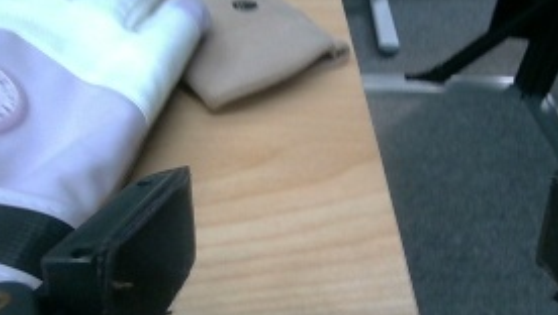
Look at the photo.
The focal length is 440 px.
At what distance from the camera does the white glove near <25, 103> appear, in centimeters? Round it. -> Somewhere near 15 cm.
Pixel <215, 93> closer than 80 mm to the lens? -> no
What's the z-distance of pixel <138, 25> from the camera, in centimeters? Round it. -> Around 19 cm.
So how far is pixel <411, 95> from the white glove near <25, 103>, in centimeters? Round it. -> They're about 121 cm apart.
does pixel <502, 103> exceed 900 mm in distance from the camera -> yes
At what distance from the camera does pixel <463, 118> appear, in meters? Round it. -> 1.18 m or so.
